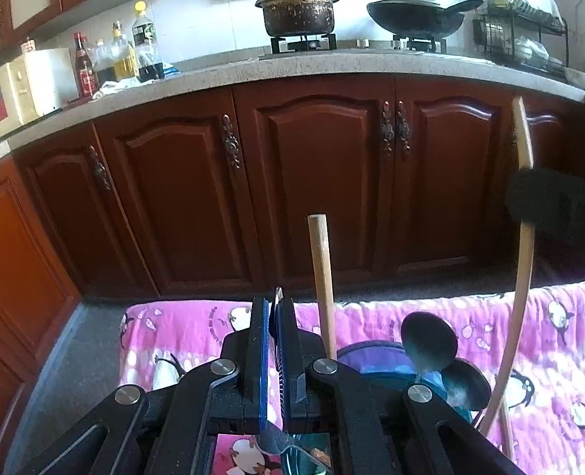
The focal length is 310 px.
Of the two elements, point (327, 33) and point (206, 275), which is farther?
point (206, 275)

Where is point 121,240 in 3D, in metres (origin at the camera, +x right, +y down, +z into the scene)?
(-0.561, 0.010, 0.893)

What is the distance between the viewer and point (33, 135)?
2.132 feet

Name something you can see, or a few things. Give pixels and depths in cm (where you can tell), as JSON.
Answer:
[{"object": "metal spoon", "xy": [273, 438], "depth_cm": 11.4}, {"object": "pink penguin-print cloth", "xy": [580, 337]}, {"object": "teal holder cup", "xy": [378, 369], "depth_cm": 17.1}, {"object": "wooden handle", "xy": [320, 277], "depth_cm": 15.6}, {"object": "stone counter", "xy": [322, 61], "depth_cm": 61.4}]

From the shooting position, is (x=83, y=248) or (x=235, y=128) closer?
(x=235, y=128)

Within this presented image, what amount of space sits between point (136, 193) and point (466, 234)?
1.07m

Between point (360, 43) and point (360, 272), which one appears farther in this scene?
point (360, 272)

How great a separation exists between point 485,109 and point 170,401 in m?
0.94

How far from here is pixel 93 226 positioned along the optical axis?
0.86 m

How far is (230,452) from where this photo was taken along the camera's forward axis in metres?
0.23

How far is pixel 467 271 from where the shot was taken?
102.7cm

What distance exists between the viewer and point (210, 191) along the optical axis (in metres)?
0.82

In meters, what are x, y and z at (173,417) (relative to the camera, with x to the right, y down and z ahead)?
(-0.026, 0.041, 0.056)

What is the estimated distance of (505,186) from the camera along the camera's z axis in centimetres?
81.7

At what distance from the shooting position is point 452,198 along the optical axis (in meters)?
0.84

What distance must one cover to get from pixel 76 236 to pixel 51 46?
39.34 inches

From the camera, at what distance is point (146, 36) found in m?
0.70

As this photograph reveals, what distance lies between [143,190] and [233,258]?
1.161 feet
